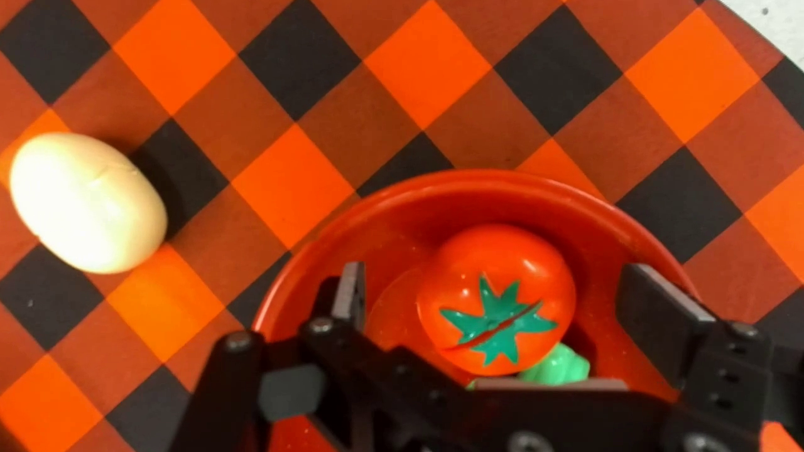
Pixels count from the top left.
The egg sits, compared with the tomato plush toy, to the left in the photo.
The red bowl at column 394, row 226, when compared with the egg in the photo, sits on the right.
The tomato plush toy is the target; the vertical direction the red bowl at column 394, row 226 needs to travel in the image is down.
